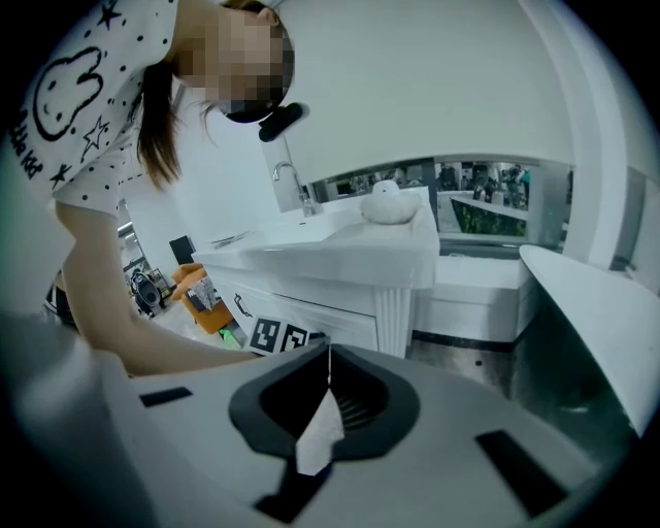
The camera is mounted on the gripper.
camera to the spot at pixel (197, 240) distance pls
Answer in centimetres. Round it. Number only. 211
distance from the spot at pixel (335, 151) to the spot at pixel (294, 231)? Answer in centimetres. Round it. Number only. 48
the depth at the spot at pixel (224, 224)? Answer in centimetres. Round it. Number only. 131
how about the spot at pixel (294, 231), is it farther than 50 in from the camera no
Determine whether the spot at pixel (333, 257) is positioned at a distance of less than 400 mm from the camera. yes
